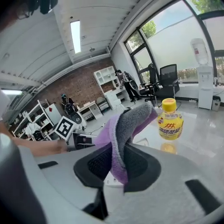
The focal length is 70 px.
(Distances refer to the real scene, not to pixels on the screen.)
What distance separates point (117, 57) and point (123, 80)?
1.418 metres

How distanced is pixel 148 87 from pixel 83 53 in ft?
10.337

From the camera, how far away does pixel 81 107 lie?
319.4cm

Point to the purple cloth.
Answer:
(122, 131)

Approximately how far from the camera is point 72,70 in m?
2.657

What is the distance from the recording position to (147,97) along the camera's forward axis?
95.65 inches

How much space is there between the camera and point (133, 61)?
7.815ft

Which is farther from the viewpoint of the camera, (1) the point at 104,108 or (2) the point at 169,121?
(1) the point at 104,108

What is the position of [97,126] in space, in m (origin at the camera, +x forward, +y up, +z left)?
(2.391, -0.538, 0.526)

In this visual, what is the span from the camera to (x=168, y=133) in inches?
4.97

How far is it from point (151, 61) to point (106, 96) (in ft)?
7.703

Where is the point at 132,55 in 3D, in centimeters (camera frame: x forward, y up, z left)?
(222.3, 243.1, -84.5)

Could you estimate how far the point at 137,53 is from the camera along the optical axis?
1.993 m

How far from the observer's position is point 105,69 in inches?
115.83

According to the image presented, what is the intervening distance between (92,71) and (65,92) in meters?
1.662

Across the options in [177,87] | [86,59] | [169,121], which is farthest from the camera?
[86,59]

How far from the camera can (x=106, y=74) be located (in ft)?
9.943

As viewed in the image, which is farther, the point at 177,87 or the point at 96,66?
the point at 96,66
